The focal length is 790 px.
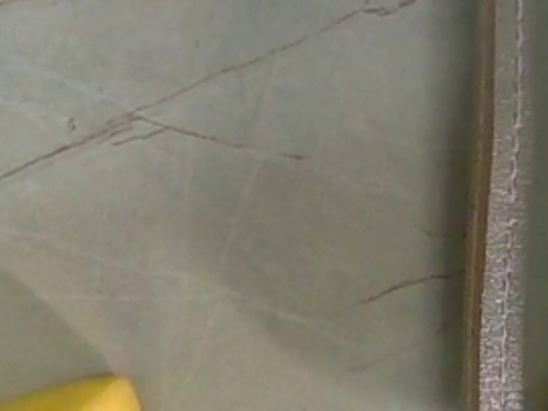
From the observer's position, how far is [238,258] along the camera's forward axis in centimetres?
9.3

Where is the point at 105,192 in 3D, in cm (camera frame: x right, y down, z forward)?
(-1.8, -0.2, 8.7)

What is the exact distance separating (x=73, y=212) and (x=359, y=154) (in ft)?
0.104

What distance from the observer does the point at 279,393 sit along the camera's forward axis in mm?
101

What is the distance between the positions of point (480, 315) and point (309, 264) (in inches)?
0.83

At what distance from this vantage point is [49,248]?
0.290ft

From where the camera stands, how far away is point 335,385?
102mm

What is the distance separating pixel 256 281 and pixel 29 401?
2.7 cm

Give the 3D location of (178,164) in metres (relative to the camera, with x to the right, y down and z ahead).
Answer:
(-0.010, -0.005, 0.087)

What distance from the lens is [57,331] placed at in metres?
0.092

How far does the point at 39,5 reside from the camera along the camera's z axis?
7.8 centimetres

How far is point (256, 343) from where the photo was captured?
3.83 inches

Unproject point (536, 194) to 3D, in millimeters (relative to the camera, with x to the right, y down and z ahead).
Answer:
(30, -1, 88)

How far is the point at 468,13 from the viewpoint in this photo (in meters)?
0.085

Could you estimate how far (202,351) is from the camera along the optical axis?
96mm

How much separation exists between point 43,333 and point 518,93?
0.192ft
